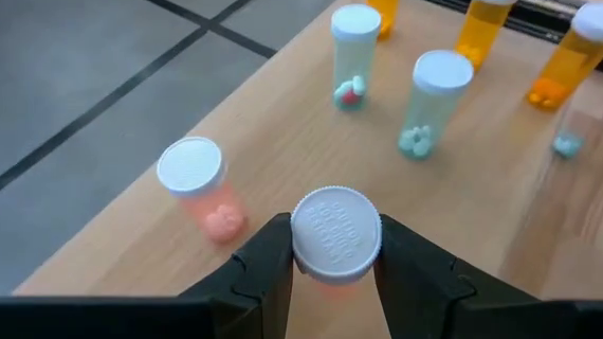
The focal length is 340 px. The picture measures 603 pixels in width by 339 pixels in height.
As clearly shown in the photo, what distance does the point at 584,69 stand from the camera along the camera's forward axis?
0.197 m

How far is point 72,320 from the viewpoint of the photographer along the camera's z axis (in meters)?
0.034

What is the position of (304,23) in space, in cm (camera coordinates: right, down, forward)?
(1.6, -80.8, 190.3)

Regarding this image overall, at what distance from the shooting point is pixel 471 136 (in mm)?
211

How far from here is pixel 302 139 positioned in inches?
8.48

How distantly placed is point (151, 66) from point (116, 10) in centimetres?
62.9

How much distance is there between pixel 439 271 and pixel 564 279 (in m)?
0.320

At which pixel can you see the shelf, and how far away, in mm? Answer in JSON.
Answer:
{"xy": [284, 126], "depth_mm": 223}

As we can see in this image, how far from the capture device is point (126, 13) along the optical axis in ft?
6.701

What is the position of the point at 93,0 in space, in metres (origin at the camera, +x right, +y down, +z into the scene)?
(-1.293, -1.051, 2.136)

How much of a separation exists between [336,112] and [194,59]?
1.736 meters

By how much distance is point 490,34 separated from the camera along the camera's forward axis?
218 millimetres

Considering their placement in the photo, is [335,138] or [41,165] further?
[41,165]

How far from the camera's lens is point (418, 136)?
195 mm

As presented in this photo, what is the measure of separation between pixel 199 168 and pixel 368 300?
0.098 m

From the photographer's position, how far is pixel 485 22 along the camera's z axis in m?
0.211

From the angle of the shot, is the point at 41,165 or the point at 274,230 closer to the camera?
the point at 274,230

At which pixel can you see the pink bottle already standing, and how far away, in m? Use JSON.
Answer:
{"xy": [201, 190], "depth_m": 0.134}

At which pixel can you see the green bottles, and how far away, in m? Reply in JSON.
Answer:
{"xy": [432, 101], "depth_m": 0.166}

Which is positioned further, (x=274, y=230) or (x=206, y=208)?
(x=206, y=208)
